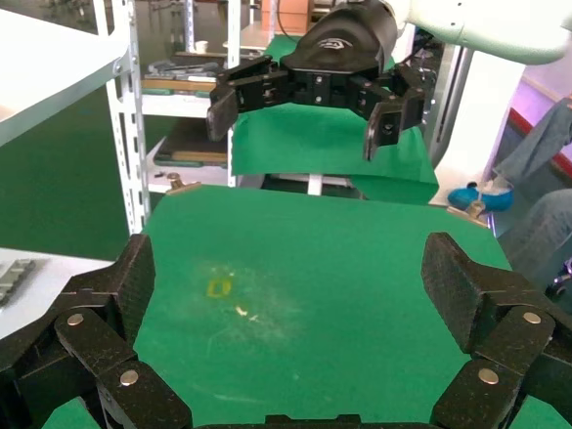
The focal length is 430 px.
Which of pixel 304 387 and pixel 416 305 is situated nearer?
pixel 304 387

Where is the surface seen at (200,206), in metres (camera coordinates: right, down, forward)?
(-0.158, -0.014, 0.779)

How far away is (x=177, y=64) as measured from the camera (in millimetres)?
1954

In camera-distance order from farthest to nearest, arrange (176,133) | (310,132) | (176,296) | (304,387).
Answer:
(176,133) > (310,132) > (176,296) > (304,387)

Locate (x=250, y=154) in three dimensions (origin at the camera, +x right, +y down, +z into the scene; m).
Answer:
(-0.127, -0.210, 1.499)

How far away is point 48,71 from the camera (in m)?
0.489

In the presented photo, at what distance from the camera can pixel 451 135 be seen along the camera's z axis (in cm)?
193.1

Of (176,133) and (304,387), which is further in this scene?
(176,133)

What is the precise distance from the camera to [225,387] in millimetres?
460

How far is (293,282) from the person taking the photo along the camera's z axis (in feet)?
2.035

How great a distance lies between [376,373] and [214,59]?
1878mm

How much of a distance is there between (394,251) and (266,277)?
22.4cm

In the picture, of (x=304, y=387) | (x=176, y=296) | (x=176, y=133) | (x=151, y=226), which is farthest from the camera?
(x=176, y=133)

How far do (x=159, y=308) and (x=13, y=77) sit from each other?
1.075 feet

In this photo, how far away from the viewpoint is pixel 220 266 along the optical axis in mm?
637

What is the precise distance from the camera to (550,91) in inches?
138.38

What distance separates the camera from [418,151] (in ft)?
4.487

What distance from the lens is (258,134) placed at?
146.5 centimetres

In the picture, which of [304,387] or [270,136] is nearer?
[304,387]

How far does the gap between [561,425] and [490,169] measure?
1.750 metres

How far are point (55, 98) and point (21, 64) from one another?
123 millimetres

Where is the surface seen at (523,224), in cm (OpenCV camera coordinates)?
(89.6, 3.8, 166.8)

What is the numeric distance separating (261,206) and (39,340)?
0.700m
